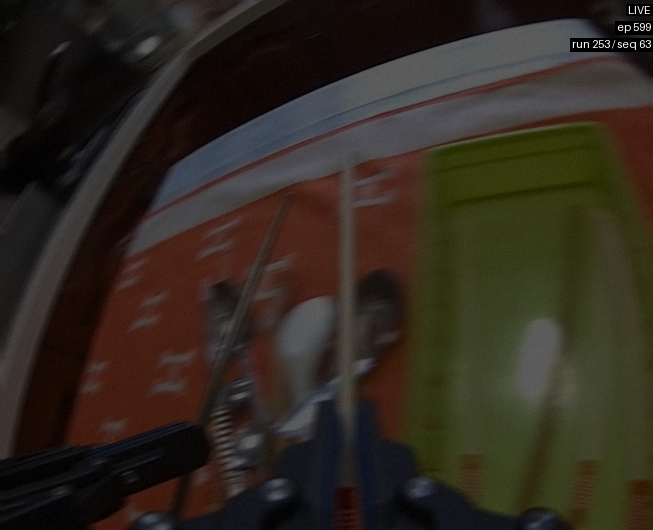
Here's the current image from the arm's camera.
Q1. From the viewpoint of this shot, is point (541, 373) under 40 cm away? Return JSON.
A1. {"answer": true}

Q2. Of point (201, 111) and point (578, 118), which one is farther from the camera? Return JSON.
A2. {"answer": "point (201, 111)"}

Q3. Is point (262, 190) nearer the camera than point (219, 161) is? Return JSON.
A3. {"answer": true}

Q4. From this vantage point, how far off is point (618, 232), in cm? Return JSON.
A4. {"answer_cm": 17.9}

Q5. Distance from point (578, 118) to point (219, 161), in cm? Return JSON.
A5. {"answer_cm": 45.3}

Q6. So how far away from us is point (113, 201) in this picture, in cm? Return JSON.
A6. {"answer_cm": 64.8}

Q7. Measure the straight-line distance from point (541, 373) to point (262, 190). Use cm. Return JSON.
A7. {"answer_cm": 32.9}

